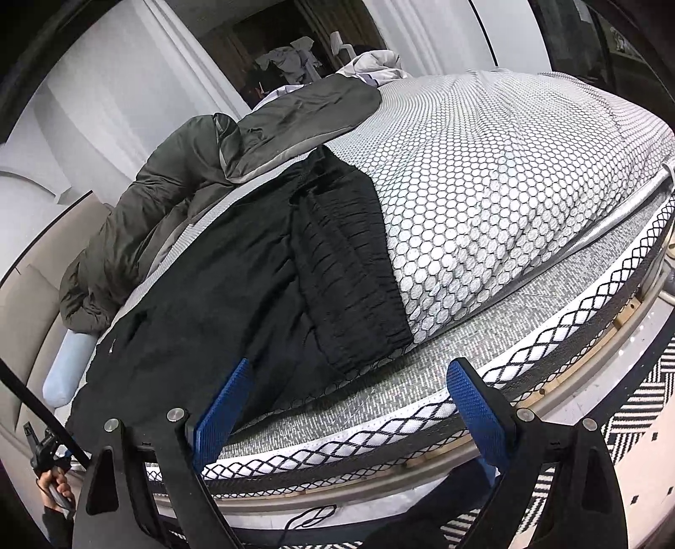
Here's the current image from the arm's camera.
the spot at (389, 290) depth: 15.3 centimetres
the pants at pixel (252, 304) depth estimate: 18.5 centimetres
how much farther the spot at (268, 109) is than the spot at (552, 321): 76.7 centimetres
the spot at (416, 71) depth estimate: 148.7 centimetres
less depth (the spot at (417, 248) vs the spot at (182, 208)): The spot at (417, 248)
